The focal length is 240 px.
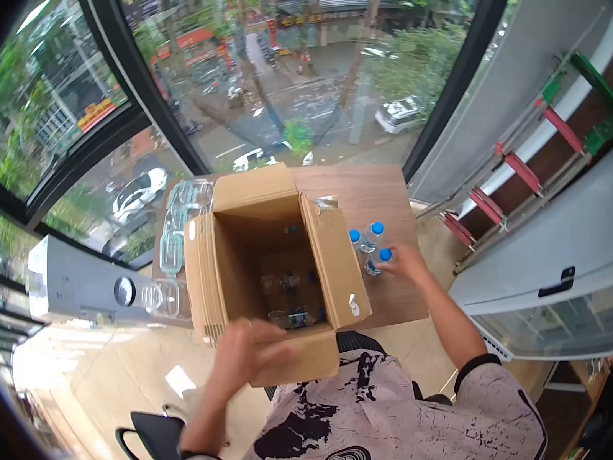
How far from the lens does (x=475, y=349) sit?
315mm

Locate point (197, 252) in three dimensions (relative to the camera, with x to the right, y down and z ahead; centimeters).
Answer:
(-19.5, 4.3, 39.0)

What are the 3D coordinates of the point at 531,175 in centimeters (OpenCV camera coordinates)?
(93.0, -20.8, 62.2)

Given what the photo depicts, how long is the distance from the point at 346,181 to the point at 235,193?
1.657 feet

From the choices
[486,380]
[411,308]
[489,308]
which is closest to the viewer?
[486,380]

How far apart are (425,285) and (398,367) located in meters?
0.208

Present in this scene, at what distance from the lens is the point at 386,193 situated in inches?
31.17

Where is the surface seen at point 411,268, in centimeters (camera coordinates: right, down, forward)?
(22.2, 8.6, 46.1)

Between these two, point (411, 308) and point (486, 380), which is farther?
point (411, 308)

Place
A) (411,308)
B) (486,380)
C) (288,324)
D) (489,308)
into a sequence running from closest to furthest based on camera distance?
1. (486,380)
2. (288,324)
3. (411,308)
4. (489,308)

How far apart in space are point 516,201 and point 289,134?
589.4 centimetres

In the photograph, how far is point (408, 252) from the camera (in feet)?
1.635

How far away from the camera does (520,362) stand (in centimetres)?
81.2

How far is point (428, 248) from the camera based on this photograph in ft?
4.832

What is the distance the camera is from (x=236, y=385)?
0.858 feet

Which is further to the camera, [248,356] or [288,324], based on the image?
[288,324]

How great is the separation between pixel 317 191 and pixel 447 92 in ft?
2.329

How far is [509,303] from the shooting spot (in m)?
0.972

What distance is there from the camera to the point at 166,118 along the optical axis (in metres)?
0.670

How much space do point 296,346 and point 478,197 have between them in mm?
1163

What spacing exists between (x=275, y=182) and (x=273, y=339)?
26.8 cm

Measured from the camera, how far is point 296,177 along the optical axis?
2.879 ft

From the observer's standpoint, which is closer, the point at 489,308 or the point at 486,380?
the point at 486,380
